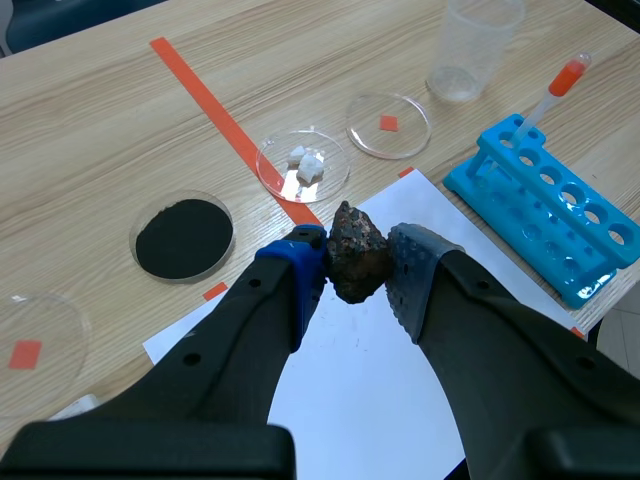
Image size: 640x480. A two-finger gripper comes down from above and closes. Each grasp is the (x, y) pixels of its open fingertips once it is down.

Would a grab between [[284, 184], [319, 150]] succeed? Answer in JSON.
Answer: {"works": true}

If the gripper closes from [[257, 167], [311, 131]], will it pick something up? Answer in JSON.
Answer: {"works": false, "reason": "misses"}

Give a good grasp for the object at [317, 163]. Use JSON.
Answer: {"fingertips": [[283, 187], [324, 150]]}

